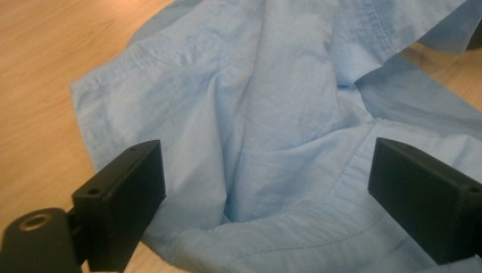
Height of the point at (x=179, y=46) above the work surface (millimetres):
20
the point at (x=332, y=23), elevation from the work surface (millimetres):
36
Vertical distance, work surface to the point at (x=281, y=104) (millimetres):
23
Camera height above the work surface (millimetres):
155
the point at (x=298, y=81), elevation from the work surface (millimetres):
26
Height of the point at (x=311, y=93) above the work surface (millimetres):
23
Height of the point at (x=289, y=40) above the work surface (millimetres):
36
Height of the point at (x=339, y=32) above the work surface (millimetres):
30
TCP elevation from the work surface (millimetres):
53
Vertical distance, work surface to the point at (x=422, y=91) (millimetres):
0
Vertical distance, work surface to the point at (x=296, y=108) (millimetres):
21
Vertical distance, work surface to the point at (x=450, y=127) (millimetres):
0
